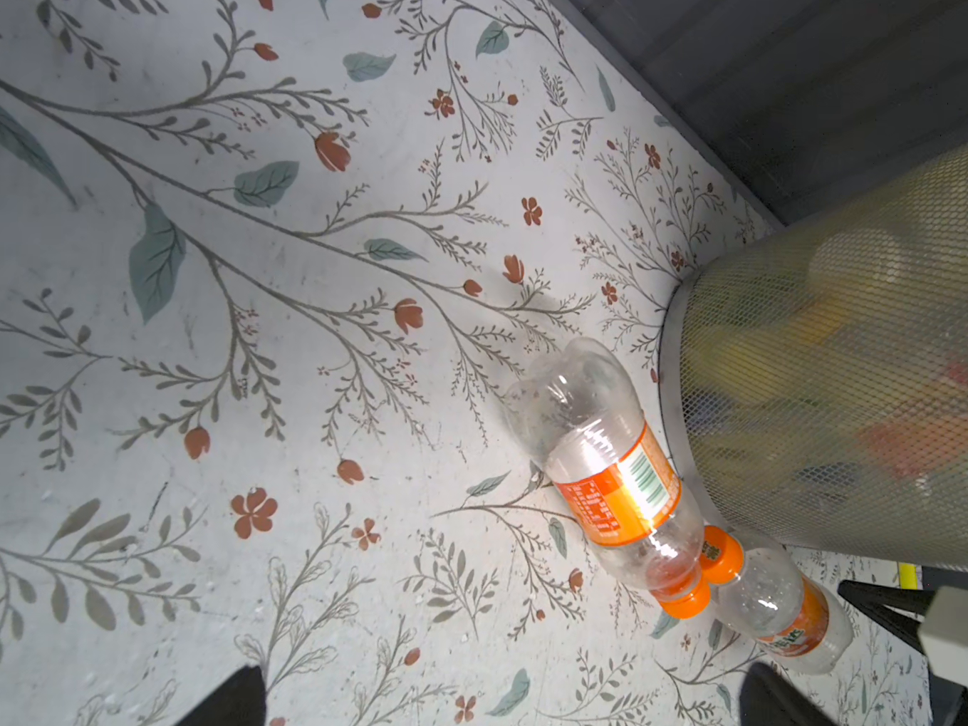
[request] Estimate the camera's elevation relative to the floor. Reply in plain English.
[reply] It's 8.1 in up.
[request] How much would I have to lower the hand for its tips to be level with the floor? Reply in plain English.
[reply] The tips are 4.9 in up.
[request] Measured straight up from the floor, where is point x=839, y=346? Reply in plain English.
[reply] It's 4.4 in up.
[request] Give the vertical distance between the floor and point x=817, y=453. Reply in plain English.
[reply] It's 3.6 in up.
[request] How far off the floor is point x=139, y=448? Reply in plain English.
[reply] Its height is 0.0 in.
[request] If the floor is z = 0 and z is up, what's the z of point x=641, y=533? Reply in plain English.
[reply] It's 2.0 in up.
